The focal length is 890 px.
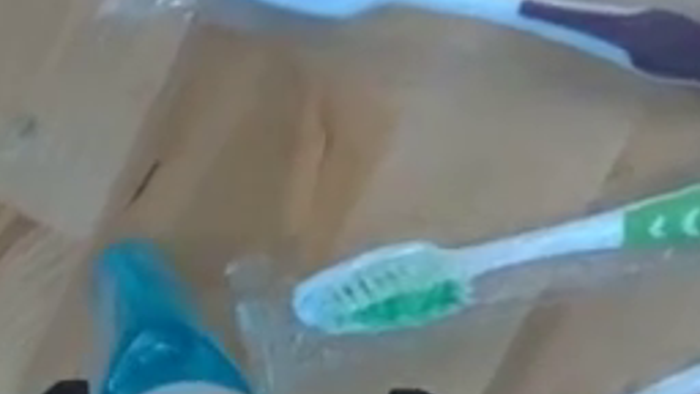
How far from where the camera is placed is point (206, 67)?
0.638ft

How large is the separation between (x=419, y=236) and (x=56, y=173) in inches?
3.38

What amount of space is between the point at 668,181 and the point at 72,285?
14.3 cm

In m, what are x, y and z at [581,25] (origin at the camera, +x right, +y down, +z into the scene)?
(0.049, -0.037, 0.215)

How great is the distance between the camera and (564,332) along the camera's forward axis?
0.230m

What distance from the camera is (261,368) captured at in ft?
0.693

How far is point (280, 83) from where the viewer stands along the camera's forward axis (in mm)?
200

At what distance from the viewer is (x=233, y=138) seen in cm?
19.9

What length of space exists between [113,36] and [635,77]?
120 millimetres

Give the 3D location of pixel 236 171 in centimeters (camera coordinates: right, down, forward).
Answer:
(-2.6, -0.6, 20.1)

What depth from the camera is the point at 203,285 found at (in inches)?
7.99

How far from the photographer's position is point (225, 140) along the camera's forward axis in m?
0.199

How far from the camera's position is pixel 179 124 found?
19.5 cm

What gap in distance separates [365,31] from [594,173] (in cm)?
6.6

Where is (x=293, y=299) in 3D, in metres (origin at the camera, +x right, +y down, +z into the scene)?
(-0.014, 0.024, 0.209)

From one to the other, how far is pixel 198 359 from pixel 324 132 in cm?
9.5

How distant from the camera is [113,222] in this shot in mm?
195

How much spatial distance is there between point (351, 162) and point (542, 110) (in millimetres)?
45
